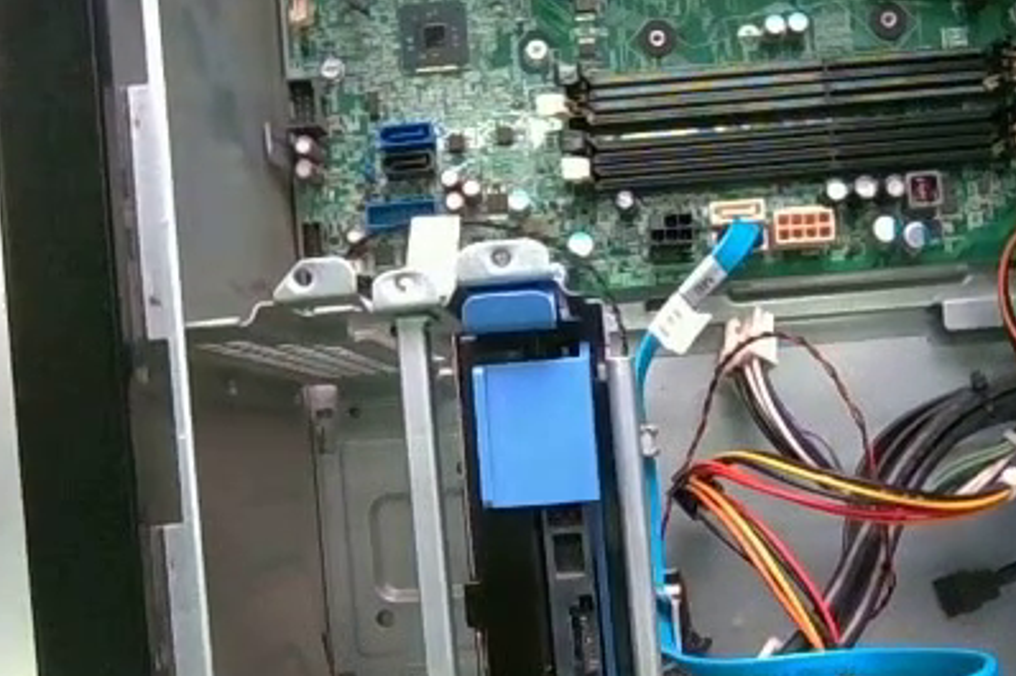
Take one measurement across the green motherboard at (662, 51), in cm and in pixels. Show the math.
Actual span: about 23.1 cm
Edge pixels: (287, 51), (1007, 51)
Span in pixels = 1007 - 287 = 720 px
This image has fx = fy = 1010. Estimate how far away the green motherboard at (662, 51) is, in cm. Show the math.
Distance = focal length * actual span / span in pixels = 1010 * 23.1 / 720 = 32.4 cm
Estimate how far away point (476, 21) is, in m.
0.329
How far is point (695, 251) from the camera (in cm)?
32.6
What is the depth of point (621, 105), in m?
0.322
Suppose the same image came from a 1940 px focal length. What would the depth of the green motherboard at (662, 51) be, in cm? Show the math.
Distance = focal length * actual span / span in pixels = 1940 * 23.1 / 720 = 62.2 cm
